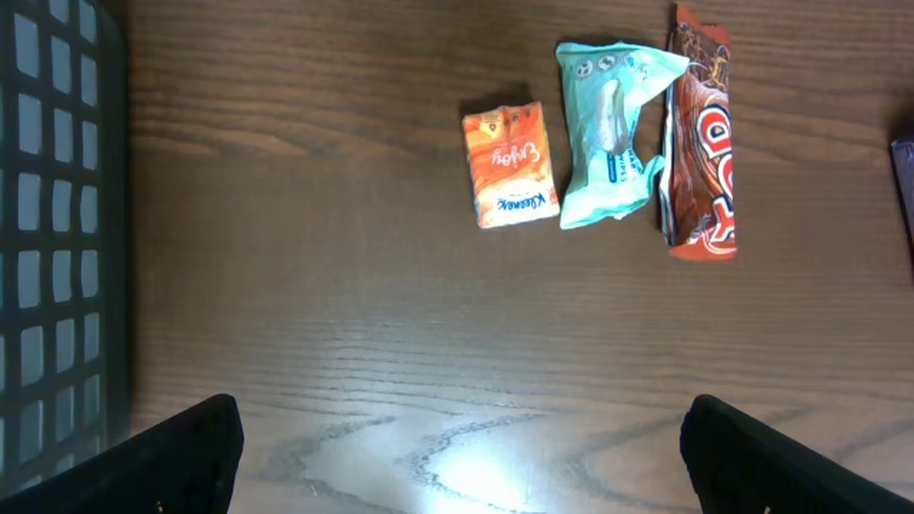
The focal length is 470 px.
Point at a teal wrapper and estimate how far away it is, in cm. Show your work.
Pixel: (620, 73)
Edges: (622, 43), (625, 215)
Size in pixels = sqrt((625 - 622)^2 + (215 - 43)^2) = 172 px
Physical size: about 10.7 cm
Depth = focal length * physical size / size in pixels = 470 * 10.7 / 172 = 29.2 cm
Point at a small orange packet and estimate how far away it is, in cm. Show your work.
Pixel: (503, 130)
Edges: (500, 107), (519, 221)
Size in pixels = sqrt((519 - 500)^2 + (221 - 107)^2) = 116 px
Physical size: about 7.5 cm
Depth = focal length * physical size / size in pixels = 470 * 7.5 / 116 = 30.4 cm
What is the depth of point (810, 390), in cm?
33.9
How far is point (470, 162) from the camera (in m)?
0.298
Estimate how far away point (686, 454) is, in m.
0.096
